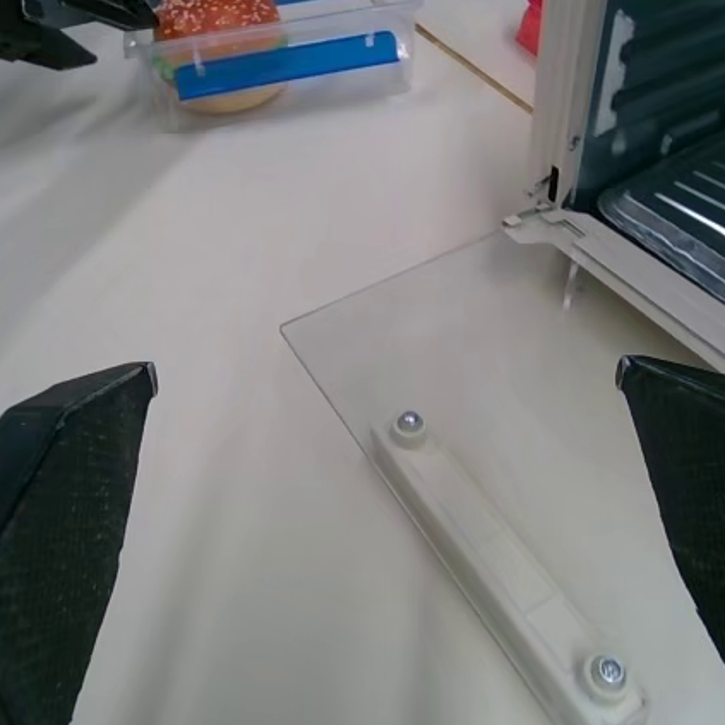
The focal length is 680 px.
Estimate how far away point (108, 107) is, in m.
0.492
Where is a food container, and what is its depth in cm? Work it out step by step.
Location: (341, 38)
Edge pixels: (139, 60), (413, 17)
Apparent size = sqrt((413 - 139)**2 + (60 - 17)**2) = 277 px
Physical size ~ 17.6 cm
Depth = focal length * physical size / apparent size = 680 * 17.6 / 277 = 43.2 cm
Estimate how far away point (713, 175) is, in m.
0.316
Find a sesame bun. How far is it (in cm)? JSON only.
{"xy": [208, 4], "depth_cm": 43.1}
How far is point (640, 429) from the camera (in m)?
0.099
